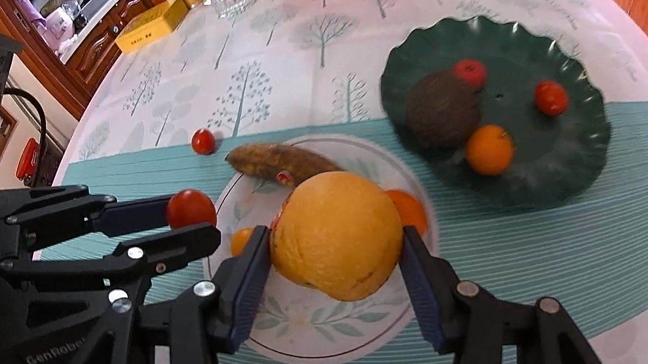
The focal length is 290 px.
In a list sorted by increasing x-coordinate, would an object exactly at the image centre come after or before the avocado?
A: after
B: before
B
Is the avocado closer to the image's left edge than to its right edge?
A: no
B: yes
A
